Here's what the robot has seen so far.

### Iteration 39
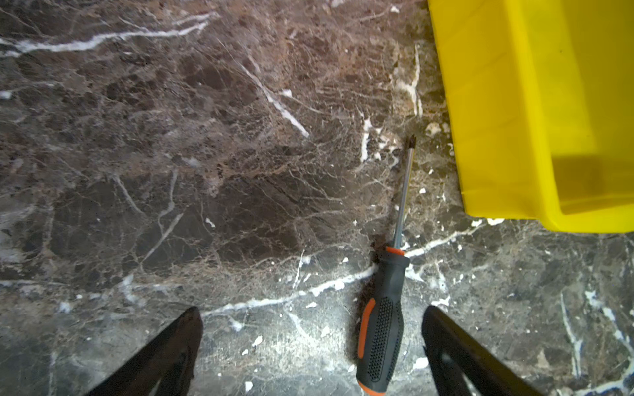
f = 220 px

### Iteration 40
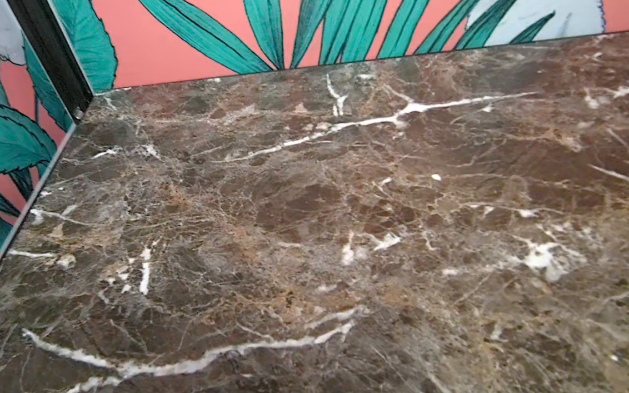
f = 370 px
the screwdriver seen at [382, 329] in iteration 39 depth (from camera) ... 163 millimeters
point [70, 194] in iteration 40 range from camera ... 308 millimeters
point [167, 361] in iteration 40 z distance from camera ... 216 millimeters
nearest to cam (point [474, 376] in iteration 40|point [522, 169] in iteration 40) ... Point [474, 376] in iteration 40
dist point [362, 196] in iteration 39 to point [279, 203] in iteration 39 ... 75 millimeters
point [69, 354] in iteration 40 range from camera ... 215 millimeters
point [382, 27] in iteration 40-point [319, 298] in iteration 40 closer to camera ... Point [319, 298] in iteration 40
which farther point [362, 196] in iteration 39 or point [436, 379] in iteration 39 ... Point [362, 196] in iteration 39
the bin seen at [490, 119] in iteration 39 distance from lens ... 171 millimeters
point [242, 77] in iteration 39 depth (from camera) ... 198 millimeters
